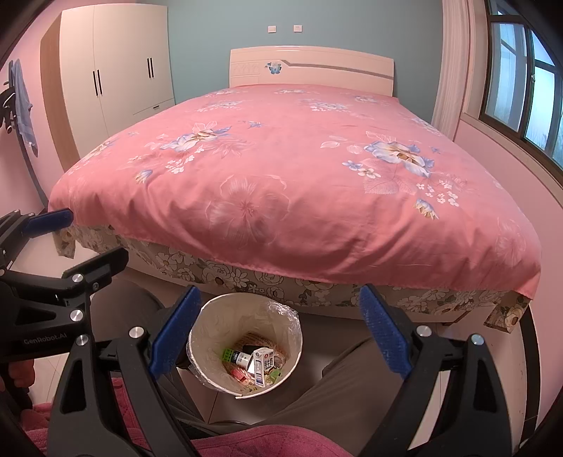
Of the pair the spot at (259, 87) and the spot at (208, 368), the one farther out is the spot at (259, 87).
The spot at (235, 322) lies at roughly 56.0 centimeters from the camera.
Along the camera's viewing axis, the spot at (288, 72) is 181.0 centimeters out.
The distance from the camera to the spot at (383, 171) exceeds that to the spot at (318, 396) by 18.3 centimeters.
